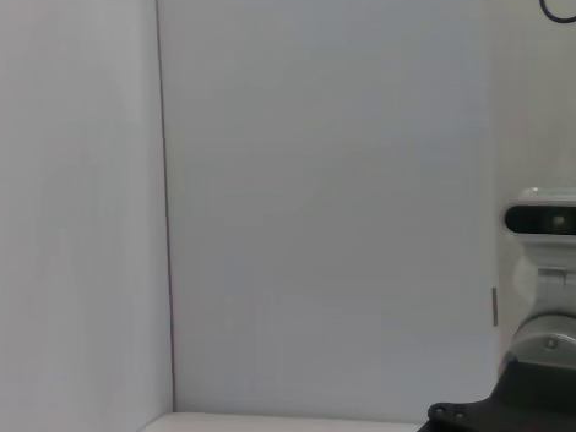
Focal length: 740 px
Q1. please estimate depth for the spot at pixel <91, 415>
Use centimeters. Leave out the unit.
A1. 75.2

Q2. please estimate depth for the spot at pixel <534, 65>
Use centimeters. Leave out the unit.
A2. 132.6

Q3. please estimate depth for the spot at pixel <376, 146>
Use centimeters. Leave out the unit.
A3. 82.3

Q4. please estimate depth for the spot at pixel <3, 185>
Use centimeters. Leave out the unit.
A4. 61.8

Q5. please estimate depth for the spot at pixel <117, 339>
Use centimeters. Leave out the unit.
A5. 79.8

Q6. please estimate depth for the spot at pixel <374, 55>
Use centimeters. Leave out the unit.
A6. 81.6

